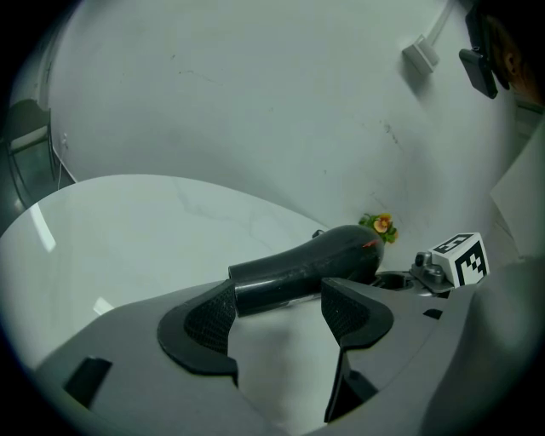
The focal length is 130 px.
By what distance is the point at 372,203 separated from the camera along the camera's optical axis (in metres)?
0.319

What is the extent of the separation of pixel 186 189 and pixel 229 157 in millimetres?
131

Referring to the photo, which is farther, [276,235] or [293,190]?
[293,190]

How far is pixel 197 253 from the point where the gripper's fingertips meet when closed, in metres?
0.111

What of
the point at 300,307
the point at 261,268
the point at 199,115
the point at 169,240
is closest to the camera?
the point at 261,268

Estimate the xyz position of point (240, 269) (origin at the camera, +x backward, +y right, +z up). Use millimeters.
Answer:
(-96, -28, -41)

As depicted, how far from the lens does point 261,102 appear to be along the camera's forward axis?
0.684 ft

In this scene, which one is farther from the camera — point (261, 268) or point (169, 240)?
point (169, 240)

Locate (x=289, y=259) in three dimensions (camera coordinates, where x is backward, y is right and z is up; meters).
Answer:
(-0.103, 0.011, -0.034)

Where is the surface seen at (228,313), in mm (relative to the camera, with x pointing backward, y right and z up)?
(-70, -31, -63)

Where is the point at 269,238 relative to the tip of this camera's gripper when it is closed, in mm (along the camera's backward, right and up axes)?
(-119, -20, 18)

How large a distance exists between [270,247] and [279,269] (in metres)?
0.121

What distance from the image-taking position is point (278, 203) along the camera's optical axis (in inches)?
13.25

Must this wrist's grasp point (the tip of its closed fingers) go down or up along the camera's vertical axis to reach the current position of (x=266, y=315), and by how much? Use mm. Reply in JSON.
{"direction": "down", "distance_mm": 57}

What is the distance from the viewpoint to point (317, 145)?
252 millimetres

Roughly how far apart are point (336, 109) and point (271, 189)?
235 millimetres

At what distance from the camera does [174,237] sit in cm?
13.6

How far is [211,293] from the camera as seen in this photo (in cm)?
6.1

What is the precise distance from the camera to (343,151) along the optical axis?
253mm

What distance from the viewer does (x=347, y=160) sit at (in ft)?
0.866

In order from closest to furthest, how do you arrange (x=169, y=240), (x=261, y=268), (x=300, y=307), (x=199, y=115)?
(x=261, y=268) → (x=169, y=240) → (x=300, y=307) → (x=199, y=115)

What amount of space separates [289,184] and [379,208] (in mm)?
282

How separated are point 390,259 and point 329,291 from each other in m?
0.600

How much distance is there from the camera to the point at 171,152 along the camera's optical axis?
26.3cm

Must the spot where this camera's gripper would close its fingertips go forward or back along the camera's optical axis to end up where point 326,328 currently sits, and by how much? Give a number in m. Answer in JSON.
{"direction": "forward", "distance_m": 0.037}

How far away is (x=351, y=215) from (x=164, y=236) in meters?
0.419
